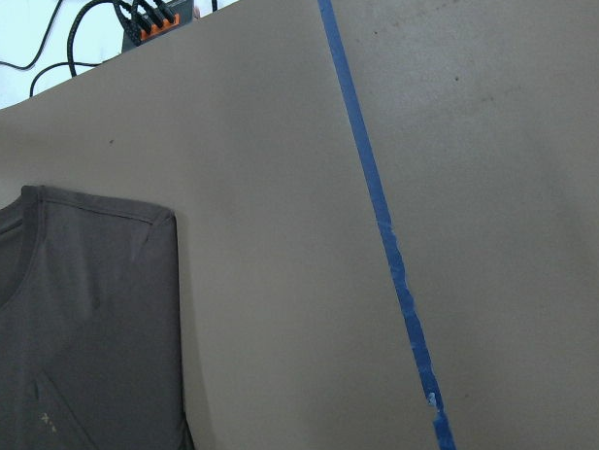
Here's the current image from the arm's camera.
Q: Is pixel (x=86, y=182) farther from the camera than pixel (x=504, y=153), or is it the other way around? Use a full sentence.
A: From the camera's viewpoint, the farther of pixel (x=86, y=182) and pixel (x=504, y=153) is pixel (x=86, y=182).
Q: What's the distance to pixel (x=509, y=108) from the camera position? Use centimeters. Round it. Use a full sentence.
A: In this image, the depth of pixel (x=509, y=108) is roughly 31 centimetres.
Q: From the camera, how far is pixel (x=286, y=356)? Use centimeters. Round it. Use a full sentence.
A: Measured from the camera, pixel (x=286, y=356) is 33 centimetres away.
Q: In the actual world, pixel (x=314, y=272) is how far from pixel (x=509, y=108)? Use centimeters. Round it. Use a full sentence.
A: distance from pixel (x=314, y=272) to pixel (x=509, y=108) is roughly 18 centimetres
